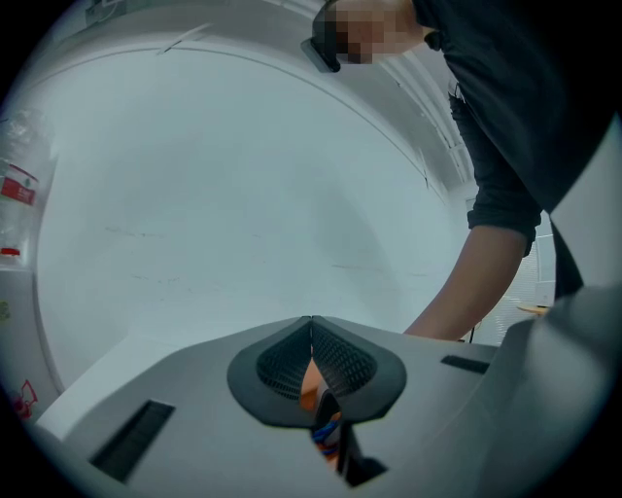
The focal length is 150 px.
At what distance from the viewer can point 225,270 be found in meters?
0.383

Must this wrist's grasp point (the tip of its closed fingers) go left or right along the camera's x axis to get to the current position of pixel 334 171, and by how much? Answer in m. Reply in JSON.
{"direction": "right", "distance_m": 0.098}

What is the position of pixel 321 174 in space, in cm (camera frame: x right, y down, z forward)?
(4.2, -30.8, 57.5)

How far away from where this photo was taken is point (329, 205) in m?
0.580

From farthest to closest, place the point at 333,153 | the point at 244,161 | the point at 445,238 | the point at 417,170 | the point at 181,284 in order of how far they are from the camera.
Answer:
the point at 445,238 → the point at 417,170 → the point at 333,153 → the point at 244,161 → the point at 181,284

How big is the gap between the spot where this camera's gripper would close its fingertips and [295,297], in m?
0.385

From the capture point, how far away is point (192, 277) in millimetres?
336

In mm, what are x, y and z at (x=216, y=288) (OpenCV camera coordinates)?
(-268, 114, 364)

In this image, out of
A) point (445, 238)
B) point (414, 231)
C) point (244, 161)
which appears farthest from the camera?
point (445, 238)

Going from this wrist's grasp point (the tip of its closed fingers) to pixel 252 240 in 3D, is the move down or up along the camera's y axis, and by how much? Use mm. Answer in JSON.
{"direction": "up", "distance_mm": 76}

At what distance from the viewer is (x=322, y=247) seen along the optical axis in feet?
1.786

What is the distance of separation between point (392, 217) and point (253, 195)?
75.4 cm

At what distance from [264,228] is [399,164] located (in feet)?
3.718

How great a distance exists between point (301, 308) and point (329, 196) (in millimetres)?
447

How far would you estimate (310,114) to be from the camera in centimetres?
58.1

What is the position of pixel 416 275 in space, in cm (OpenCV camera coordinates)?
(72.4, 19.1, 87.5)

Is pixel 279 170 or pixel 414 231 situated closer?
pixel 279 170

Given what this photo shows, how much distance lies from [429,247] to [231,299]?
138.0 centimetres

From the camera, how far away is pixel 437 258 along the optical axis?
1.122m

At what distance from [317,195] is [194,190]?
16.70 inches

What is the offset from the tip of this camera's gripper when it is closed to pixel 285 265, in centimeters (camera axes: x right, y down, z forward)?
(-9.3, 0.2, 36.1)

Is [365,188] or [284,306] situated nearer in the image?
[284,306]

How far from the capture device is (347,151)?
670 mm

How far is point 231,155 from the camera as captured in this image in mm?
410

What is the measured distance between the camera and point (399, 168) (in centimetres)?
93.8

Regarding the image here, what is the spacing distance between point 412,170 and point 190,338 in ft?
5.695

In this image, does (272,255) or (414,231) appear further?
(414,231)
